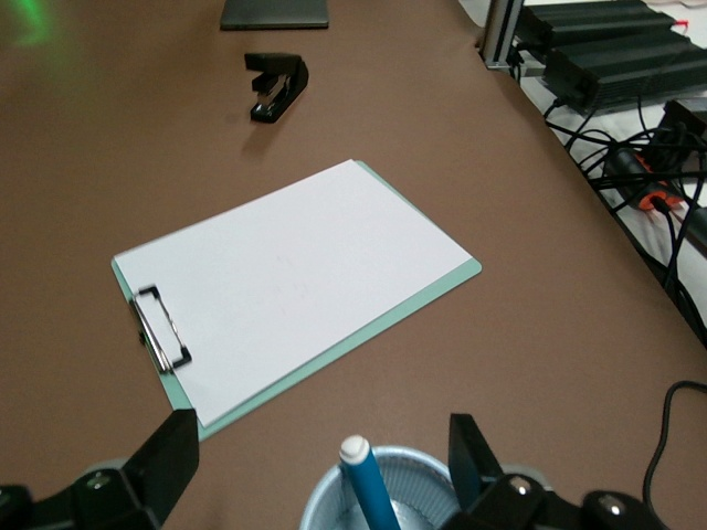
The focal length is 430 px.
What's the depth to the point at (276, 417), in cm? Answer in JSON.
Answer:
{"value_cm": 32.8}
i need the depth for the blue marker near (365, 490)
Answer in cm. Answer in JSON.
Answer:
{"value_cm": 20.3}
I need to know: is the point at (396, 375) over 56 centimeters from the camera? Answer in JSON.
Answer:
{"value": false}
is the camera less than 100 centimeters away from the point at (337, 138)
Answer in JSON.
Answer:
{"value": true}
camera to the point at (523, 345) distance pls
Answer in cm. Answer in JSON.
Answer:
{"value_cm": 37.4}
